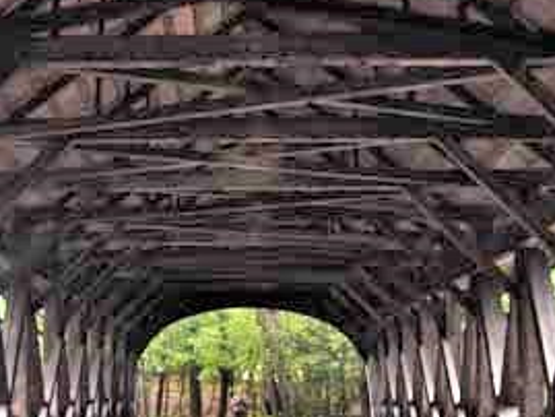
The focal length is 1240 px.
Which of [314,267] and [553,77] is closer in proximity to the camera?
[553,77]

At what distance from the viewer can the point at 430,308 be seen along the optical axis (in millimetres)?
14695

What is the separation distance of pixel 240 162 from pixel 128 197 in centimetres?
377

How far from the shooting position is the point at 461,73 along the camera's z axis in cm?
662

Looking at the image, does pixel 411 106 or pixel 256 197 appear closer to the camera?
pixel 411 106

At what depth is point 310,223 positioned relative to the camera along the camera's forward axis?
13688 mm

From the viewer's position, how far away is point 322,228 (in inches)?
545

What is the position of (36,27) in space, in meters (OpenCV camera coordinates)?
(-1.12, -0.84, 5.75)

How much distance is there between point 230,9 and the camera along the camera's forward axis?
9245 millimetres

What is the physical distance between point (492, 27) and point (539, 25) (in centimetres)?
164

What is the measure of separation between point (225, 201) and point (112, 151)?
3718 millimetres

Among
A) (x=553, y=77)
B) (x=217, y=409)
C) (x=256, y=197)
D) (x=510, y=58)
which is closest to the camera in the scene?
(x=510, y=58)

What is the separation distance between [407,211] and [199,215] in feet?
6.53

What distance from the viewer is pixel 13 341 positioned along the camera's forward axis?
10.9 meters

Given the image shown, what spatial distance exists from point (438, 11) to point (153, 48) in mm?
2628

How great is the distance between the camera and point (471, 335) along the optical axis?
12.6 m

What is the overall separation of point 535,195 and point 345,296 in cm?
1113

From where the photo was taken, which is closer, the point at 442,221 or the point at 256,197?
the point at 442,221

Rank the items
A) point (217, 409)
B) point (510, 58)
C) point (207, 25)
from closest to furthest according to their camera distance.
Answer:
point (510, 58) < point (207, 25) < point (217, 409)

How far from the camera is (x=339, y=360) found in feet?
120

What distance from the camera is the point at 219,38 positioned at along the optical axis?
226 inches

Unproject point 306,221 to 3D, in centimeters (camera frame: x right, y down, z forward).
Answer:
(31, 15, 1354)

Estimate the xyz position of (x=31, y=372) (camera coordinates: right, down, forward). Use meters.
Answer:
(-2.27, 1.52, 11.32)
